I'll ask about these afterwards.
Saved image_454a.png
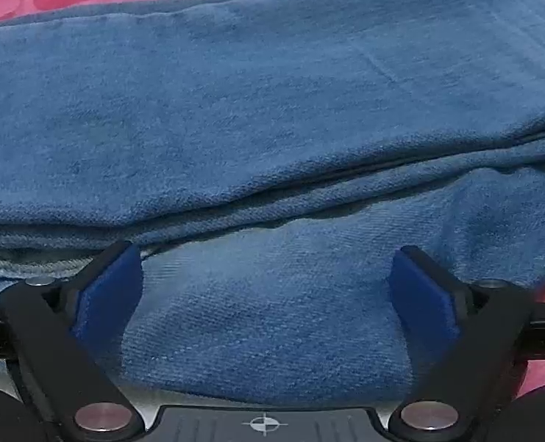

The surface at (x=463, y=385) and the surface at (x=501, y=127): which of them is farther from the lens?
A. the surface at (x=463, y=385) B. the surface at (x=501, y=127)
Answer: B. the surface at (x=501, y=127)
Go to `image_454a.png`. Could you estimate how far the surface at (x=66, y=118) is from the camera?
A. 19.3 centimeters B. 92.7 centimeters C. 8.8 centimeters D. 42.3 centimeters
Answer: A. 19.3 centimeters
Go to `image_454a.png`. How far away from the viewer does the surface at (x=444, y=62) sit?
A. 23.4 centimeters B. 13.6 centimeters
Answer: A. 23.4 centimeters
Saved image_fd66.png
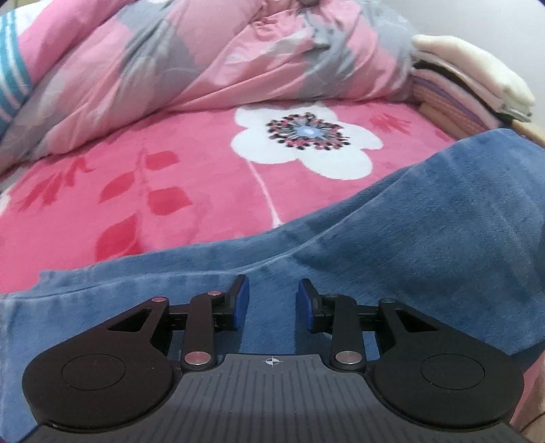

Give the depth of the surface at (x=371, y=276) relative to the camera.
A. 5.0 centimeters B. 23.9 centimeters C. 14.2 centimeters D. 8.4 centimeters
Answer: C. 14.2 centimeters
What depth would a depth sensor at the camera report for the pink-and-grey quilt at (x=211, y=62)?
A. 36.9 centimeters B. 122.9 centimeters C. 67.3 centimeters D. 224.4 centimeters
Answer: A. 36.9 centimeters
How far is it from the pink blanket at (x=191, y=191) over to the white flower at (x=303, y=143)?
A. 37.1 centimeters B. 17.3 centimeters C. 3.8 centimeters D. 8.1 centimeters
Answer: B. 17.3 centimeters
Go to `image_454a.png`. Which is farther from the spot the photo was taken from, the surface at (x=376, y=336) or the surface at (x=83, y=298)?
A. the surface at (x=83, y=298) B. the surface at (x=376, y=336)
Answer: B. the surface at (x=376, y=336)
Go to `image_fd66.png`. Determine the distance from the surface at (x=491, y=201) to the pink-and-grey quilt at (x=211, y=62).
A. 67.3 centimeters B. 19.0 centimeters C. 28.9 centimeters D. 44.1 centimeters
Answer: D. 44.1 centimeters
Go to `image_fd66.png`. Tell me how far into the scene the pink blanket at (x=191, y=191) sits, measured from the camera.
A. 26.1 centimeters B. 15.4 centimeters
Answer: A. 26.1 centimeters
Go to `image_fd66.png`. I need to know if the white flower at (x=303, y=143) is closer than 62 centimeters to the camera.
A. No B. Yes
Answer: B. Yes
